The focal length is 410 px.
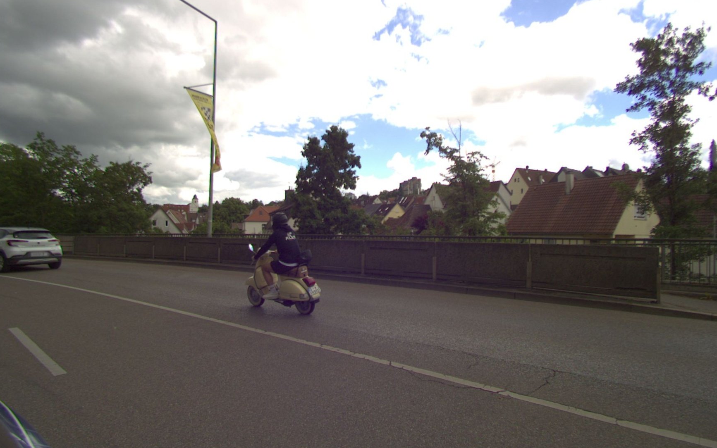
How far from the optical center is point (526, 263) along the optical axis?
8.43m

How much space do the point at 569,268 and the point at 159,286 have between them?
954 cm

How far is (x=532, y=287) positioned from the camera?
27.2 ft

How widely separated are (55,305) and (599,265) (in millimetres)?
10505

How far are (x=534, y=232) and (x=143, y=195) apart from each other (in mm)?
34318

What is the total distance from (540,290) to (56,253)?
14.8 metres

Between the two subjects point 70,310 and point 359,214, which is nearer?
point 70,310

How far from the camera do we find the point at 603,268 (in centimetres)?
755

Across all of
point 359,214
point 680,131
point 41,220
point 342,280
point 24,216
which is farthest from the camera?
point 41,220

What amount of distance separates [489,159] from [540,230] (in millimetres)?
22960

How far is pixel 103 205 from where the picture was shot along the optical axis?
31.1m

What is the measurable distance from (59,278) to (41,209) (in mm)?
26558

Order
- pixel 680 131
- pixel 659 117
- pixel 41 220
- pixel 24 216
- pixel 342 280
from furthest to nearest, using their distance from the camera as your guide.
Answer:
pixel 41 220 → pixel 24 216 → pixel 680 131 → pixel 659 117 → pixel 342 280

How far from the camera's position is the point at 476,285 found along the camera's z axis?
903cm

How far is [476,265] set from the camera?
29.7 ft

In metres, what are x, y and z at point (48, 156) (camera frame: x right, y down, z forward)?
(-25.10, -5.29, 32.74)

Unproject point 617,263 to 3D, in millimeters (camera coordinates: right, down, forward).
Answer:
(4579, 673, 7419)

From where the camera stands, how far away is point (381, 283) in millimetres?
10023

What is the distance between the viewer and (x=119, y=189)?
30.5 metres

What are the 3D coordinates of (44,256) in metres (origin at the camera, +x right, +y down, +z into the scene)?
(-10.41, 1.04, 13.45)

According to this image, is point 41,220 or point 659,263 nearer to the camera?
point 659,263

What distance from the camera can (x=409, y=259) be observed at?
10.1 metres

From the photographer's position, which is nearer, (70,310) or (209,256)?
(70,310)
